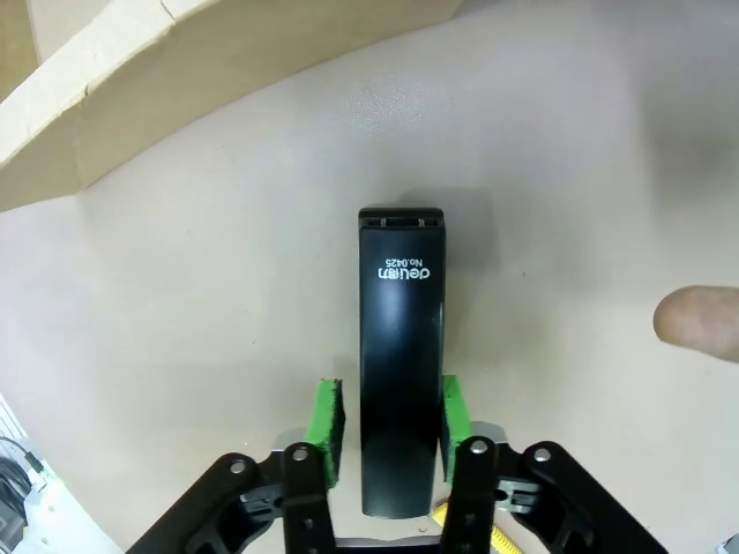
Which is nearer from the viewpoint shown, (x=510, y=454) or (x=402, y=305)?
(x=510, y=454)

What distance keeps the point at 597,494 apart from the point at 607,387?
0.123m

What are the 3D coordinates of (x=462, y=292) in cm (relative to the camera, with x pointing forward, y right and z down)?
(17.1, 3.9, 0.2)

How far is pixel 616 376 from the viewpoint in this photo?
181 mm

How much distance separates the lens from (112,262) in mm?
176

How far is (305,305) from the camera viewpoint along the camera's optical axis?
177 mm

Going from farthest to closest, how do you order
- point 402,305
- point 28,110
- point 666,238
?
point 666,238 → point 402,305 → point 28,110

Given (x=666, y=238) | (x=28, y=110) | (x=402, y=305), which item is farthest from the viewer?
(x=666, y=238)

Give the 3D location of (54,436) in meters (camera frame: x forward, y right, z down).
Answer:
(0.222, -0.224, 0.107)

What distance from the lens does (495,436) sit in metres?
0.116

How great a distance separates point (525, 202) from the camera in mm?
158

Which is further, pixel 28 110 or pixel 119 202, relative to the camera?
pixel 119 202

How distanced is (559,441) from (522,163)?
143mm

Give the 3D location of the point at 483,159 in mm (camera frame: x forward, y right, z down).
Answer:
(153, 44, -49)

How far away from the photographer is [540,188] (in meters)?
0.155

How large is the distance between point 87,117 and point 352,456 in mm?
188

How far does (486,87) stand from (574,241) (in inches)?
2.89

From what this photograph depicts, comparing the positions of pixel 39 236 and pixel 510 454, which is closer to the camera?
pixel 510 454

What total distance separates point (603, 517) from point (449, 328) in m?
0.111

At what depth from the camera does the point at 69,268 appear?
0.587 feet

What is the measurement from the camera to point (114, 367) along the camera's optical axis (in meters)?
0.196

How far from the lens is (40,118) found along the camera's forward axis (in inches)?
2.94

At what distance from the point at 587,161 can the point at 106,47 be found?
6.64 inches
